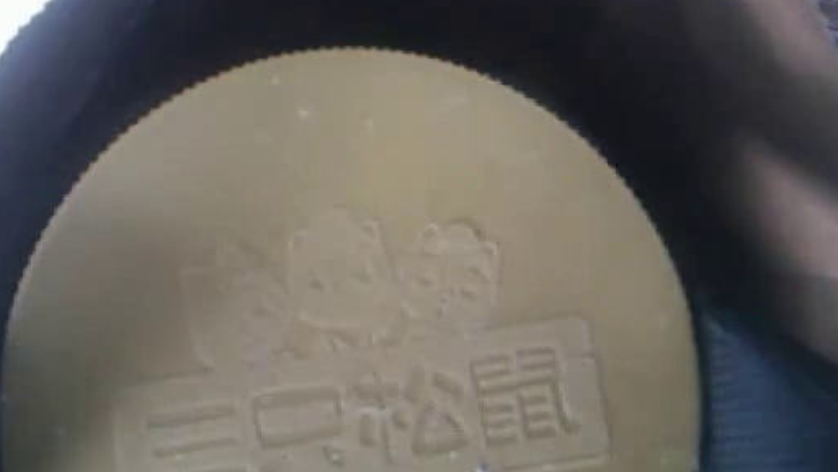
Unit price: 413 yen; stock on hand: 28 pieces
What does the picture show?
A close-up of a round, tan or gold lid-like object with raised cartoon animals and Chinese characters, against a dark, blurry background.

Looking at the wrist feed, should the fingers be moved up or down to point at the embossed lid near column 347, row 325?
Up.

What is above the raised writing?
Three cartoon animal faces are embossed above it.

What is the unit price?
The unit price is 413 yen.

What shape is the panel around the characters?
The panel is rectangular.

